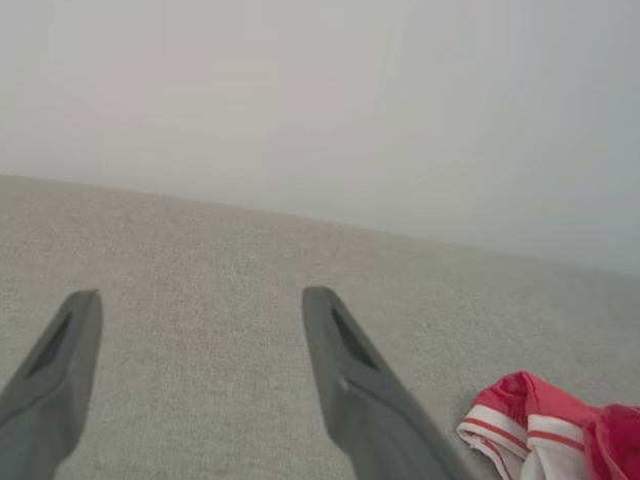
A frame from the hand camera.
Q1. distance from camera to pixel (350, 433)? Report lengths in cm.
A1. 8.0 cm

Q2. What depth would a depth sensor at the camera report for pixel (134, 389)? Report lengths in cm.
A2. 25.8 cm

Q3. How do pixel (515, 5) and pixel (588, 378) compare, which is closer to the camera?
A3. pixel (588, 378)

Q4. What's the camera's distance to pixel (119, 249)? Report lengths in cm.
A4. 35.8 cm

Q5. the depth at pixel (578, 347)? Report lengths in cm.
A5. 37.0 cm

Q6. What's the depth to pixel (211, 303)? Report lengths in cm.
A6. 32.7 cm

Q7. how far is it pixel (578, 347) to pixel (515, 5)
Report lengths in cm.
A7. 40.2 cm

